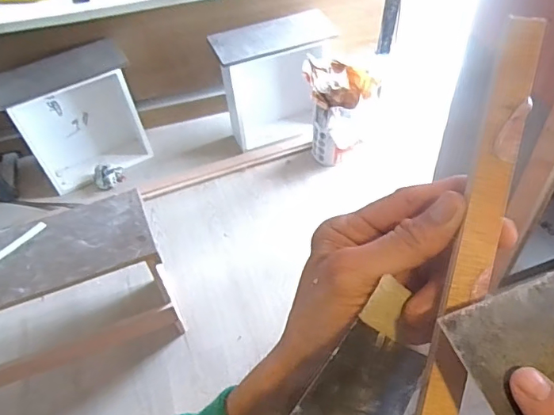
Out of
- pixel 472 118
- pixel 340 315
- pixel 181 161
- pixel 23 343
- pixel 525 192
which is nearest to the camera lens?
pixel 340 315

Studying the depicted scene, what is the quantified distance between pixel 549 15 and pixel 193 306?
1.387 m

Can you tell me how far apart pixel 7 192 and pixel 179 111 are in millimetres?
866

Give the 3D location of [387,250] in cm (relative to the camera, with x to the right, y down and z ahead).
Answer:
(5.1, 2.0, 22.3)

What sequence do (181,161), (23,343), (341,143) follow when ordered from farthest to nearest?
(181,161) > (341,143) > (23,343)

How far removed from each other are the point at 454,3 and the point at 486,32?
89.2cm

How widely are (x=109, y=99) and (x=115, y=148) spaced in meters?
0.250

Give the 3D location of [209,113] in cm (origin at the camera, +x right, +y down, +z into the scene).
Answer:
(-32.3, -45.5, 253.7)

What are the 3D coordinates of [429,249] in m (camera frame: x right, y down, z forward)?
(0.070, 0.019, 0.224)

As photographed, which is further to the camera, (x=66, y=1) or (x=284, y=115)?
(x=284, y=115)

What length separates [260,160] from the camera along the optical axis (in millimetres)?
2261

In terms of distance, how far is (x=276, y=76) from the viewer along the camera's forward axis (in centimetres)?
220.0

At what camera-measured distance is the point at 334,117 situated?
6.728 feet

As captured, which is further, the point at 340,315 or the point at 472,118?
the point at 472,118

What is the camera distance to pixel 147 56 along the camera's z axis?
222.7 cm

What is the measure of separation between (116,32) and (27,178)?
776mm

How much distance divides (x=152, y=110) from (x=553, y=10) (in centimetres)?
175.0

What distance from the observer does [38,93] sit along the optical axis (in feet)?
6.616

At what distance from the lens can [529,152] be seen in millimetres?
1312

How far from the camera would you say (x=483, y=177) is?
0.221 m

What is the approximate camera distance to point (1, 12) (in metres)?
1.674

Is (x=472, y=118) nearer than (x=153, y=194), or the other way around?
(x=472, y=118)

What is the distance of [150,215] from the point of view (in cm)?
210.0
